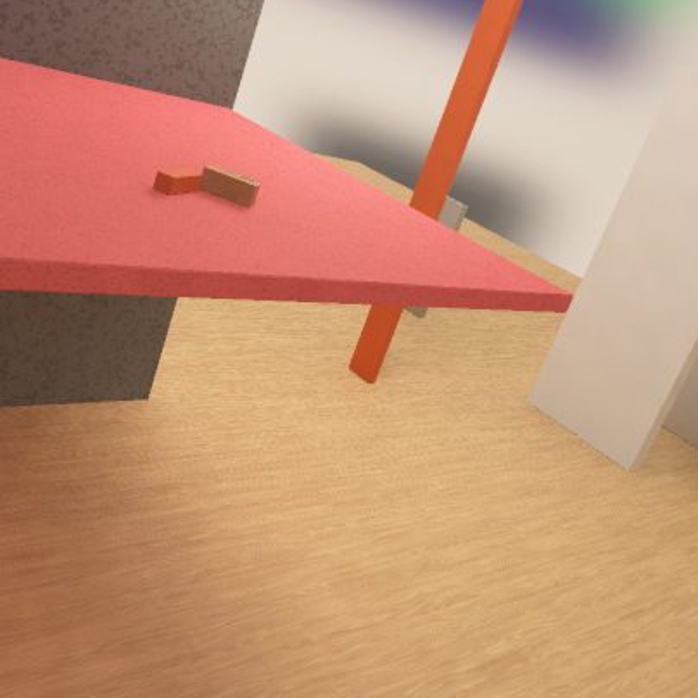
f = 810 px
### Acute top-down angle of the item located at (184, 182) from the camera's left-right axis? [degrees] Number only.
70

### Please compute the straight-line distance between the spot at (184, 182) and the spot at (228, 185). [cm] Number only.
7

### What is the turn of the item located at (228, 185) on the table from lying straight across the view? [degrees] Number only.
12

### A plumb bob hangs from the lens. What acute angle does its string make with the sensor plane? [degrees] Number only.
21

